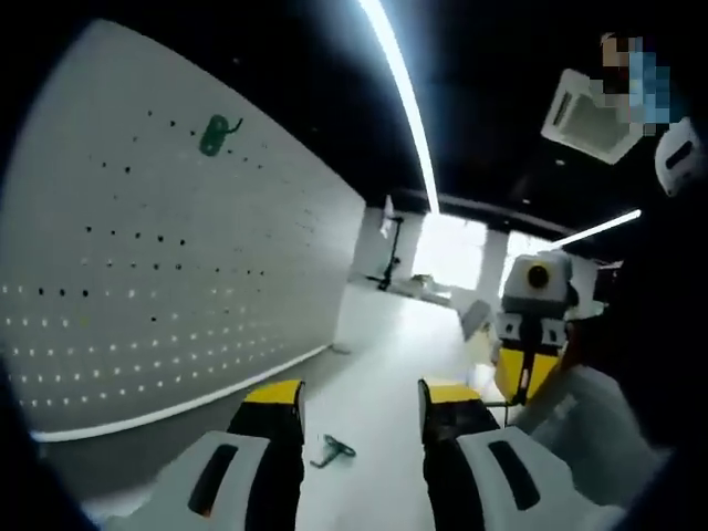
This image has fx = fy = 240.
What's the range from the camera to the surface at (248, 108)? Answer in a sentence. Its depth is about 0.19 m.
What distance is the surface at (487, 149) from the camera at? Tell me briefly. Estimated at 2.56 m.
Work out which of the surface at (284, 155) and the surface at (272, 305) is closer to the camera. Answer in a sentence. The surface at (284, 155) is closest.
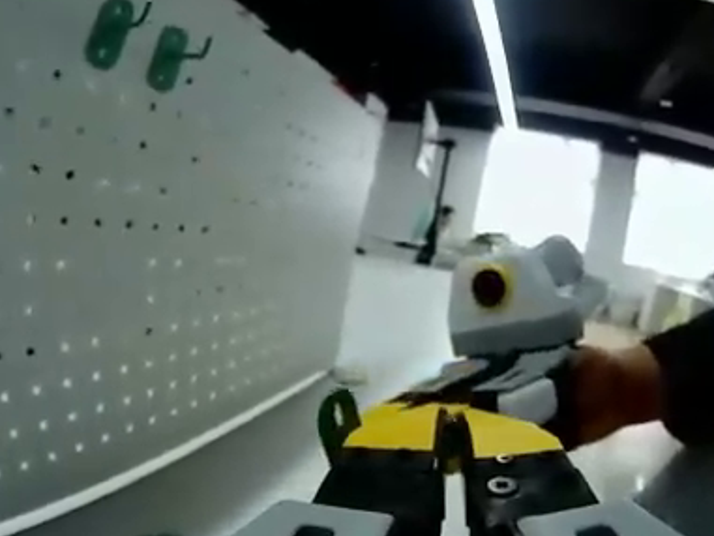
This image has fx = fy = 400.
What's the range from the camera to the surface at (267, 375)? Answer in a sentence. Its depth is about 0.43 m.
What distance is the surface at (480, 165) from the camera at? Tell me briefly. Estimated at 5.06 m.
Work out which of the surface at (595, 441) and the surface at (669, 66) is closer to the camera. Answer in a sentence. The surface at (595, 441) is closest.
